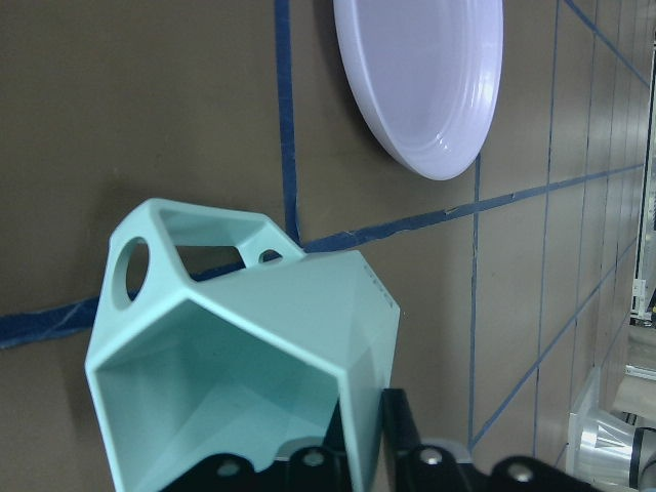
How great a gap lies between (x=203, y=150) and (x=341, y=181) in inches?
3.69

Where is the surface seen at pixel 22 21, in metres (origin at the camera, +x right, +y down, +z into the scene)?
(-0.090, -0.066, 0.137)

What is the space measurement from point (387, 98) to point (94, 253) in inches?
7.58

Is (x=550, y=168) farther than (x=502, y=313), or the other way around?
(x=550, y=168)

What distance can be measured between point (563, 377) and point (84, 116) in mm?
849

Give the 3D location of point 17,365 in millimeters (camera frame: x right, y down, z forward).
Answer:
(-95, 36, 144)

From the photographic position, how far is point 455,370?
1.393ft

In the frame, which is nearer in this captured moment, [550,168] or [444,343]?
[444,343]

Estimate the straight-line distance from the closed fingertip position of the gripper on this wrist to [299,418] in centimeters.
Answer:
3.9

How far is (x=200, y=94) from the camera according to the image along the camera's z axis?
0.615ft

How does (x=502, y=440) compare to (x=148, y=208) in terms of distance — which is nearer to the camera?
(x=148, y=208)

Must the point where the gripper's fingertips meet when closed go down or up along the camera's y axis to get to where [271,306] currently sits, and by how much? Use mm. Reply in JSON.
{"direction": "up", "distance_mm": 41}

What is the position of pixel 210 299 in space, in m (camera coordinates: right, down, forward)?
(-0.031, 0.014, 0.124)

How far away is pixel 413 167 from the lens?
27.2 cm

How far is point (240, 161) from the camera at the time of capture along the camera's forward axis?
20.7cm

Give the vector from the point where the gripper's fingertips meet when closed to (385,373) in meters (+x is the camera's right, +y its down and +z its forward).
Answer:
(0.007, -0.014, 0.005)

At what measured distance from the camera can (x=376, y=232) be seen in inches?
11.76

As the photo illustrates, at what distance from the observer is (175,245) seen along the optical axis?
0.18 metres

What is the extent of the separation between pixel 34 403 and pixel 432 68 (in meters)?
0.30

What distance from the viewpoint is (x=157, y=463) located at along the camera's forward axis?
156mm

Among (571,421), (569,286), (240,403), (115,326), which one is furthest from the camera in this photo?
(571,421)

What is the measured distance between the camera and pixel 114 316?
0.468 ft

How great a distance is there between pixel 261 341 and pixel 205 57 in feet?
0.40

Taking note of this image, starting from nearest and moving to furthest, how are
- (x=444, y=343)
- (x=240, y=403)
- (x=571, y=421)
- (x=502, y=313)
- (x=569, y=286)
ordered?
(x=240, y=403) → (x=444, y=343) → (x=502, y=313) → (x=569, y=286) → (x=571, y=421)

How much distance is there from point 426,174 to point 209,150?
0.470ft

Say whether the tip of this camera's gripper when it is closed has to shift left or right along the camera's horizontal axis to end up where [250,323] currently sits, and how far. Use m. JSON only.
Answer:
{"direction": "left", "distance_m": 0.033}

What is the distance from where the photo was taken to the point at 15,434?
14.6 centimetres
